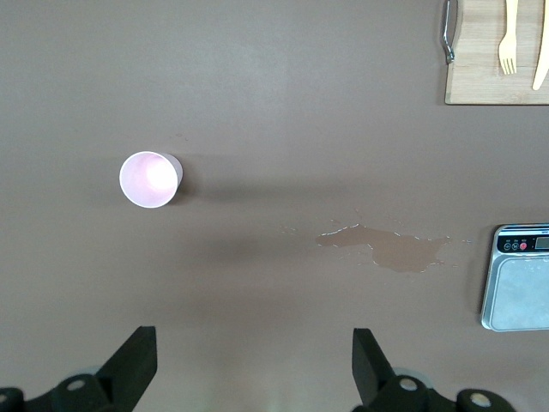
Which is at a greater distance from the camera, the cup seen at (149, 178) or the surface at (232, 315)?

surface at (232, 315)

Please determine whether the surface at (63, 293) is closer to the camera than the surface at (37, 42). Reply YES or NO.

NO

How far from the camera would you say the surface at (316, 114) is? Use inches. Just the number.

20.3

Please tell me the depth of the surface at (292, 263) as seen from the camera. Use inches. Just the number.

22.7

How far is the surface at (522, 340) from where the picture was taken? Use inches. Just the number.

25.5

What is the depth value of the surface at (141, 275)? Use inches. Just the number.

22.2

